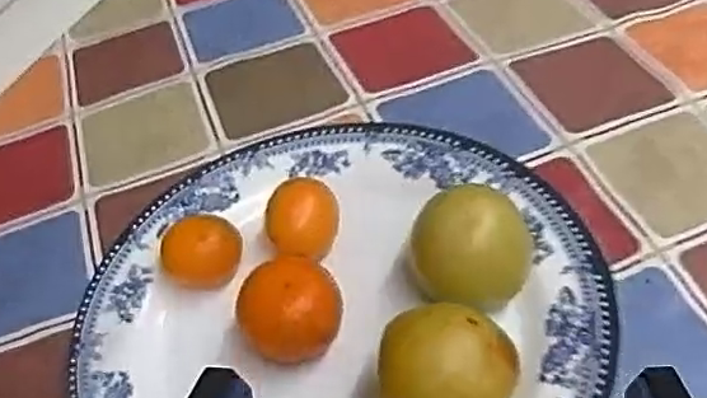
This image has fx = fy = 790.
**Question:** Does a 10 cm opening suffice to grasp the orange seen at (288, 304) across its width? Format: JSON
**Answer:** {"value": true}

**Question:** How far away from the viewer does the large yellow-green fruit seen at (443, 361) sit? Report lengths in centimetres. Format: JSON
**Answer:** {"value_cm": 24.6}

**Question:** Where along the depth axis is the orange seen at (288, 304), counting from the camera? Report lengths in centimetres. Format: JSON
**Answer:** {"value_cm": 28.0}

